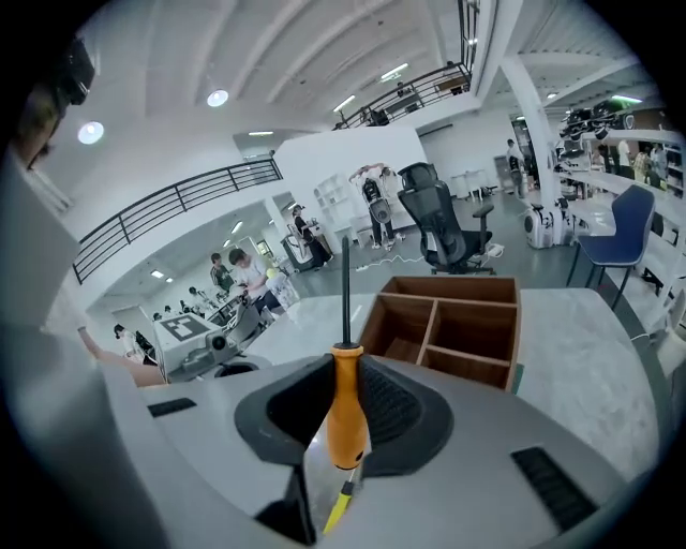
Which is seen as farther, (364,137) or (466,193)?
(466,193)

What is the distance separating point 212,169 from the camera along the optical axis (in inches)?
113.85

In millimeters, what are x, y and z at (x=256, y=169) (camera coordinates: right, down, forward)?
(-2557, -2998, 3755)

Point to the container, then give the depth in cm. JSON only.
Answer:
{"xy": [472, 369], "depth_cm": 13.5}

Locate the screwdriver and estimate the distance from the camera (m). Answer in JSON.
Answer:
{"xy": [346, 413], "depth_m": 0.096}

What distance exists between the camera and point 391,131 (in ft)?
8.349

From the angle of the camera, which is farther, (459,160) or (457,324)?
(459,160)

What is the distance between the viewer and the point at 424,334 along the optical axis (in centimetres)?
23.1

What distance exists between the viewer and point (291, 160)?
3.618 m

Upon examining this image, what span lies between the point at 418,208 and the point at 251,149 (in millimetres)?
5231

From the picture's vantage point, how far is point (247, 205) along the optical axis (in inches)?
139.79

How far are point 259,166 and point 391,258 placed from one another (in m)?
4.470

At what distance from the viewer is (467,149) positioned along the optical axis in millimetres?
3061

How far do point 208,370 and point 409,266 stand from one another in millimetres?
2307

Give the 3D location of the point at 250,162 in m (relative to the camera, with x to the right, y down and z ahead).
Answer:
(-2.696, -3.160, 3.570)

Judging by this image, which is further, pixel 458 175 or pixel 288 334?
pixel 458 175

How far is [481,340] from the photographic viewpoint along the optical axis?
16.8 centimetres

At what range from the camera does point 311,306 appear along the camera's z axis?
2.436ft

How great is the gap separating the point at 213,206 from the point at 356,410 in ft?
15.122
